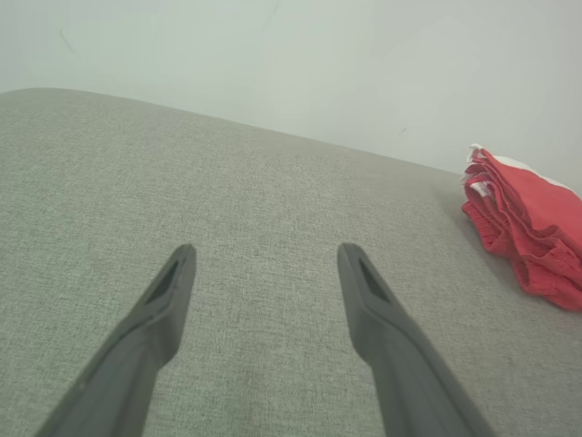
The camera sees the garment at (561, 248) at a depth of 25.6 cm.
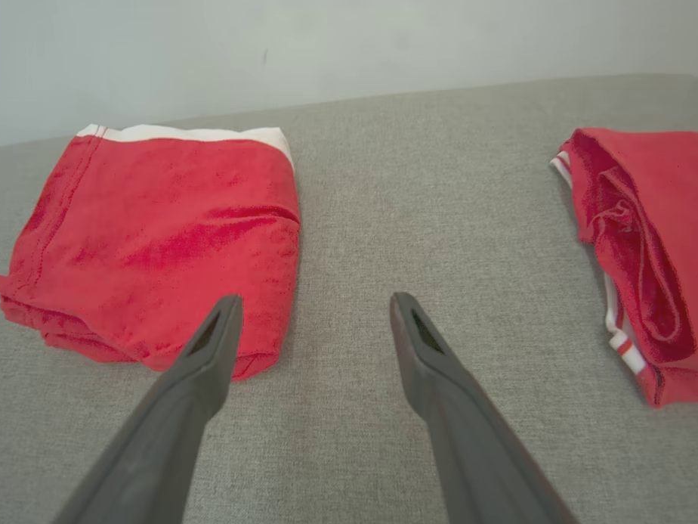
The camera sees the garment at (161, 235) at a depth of 20.6 cm.
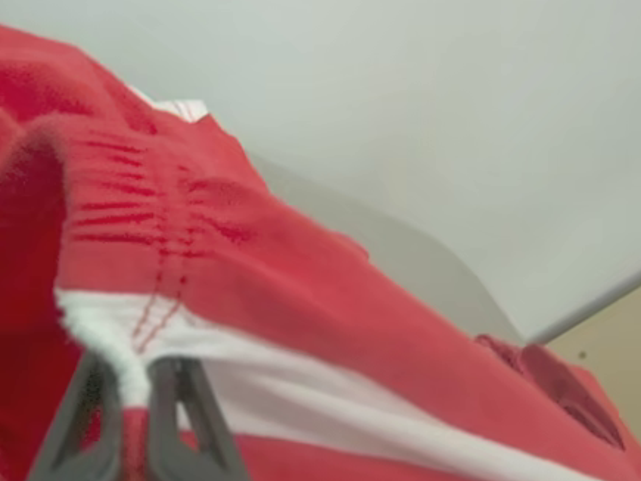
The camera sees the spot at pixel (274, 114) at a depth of 66.7 cm.
